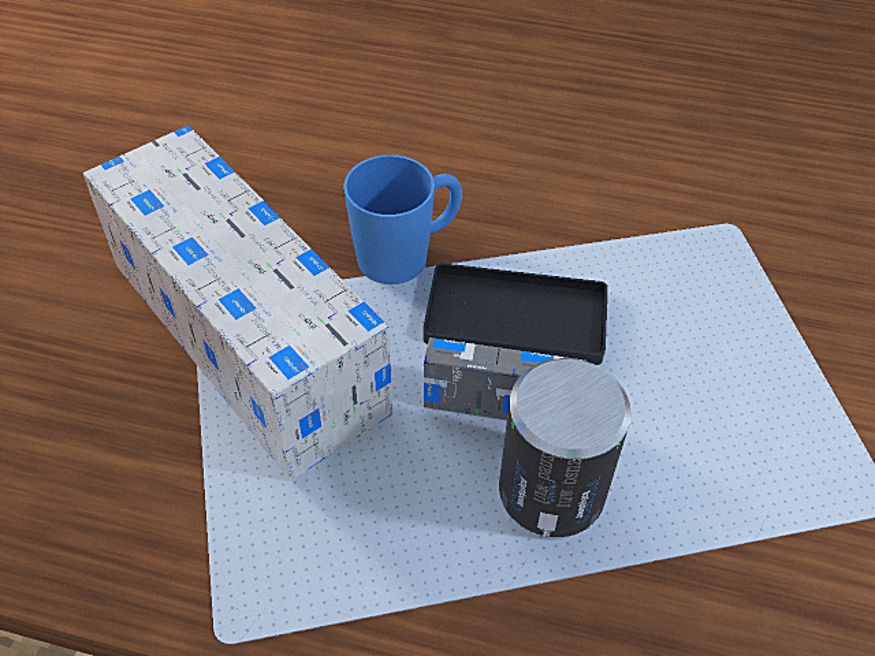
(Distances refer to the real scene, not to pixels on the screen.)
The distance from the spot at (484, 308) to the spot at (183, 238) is 9.5 inches.
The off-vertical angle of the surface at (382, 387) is 0 deg.
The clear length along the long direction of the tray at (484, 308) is 5.4 inches.
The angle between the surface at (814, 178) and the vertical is 90 deg.
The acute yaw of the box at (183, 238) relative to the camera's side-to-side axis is 51 deg.
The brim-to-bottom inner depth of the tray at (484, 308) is 0.4 inches.
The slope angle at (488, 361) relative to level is 0 deg.
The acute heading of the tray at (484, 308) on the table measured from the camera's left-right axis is 8 deg.
